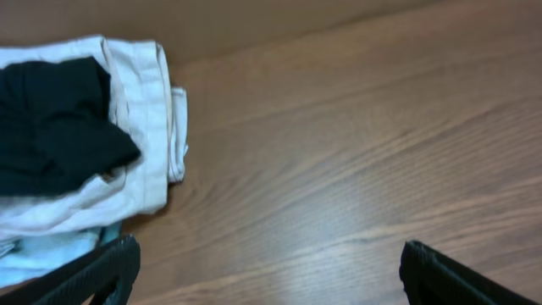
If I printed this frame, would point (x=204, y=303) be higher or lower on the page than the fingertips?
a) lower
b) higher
a) lower
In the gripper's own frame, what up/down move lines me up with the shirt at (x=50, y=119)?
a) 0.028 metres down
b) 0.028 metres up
a) 0.028 metres down
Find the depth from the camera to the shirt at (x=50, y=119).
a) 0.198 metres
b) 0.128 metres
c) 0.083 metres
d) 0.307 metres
d) 0.307 metres
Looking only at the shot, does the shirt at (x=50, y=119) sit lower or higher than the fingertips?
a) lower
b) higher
b) higher
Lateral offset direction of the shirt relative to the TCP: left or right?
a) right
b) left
b) left
